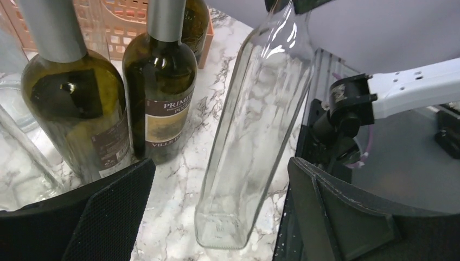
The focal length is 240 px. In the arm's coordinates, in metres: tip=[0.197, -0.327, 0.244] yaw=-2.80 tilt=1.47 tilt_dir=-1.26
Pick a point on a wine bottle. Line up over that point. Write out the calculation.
Wine bottle: pixel (193, 32)
Where the gripper would land: (181, 234)
Offset right in the image: about -0.026 m (measured parallel to the ground, though from here the point appears right of the landing spot)
Offset up in the image: about 0.182 m
Image right, in the arm's axes = (cos(yaw), sin(yaw)) = (cos(-2.80), sin(-2.80)) = (-0.942, -0.335)
Image up, in the arm's axes = (-sin(yaw), cos(yaw)) = (0.335, -0.942)
Move = offset right * image right + offset up * image up = -0.026 * (-0.942, -0.335) + 0.182 * (0.335, -0.942) = (0.085, -0.163) m
New position = tip + move = (0.197, -0.327) + (0.085, -0.163) = (0.282, -0.490) m
Distance to move = sqrt(0.085^2 + (-0.163)^2) = 0.184 m
Lined up before the move (within 0.02 m)? 0.184 >= 0.02, so no
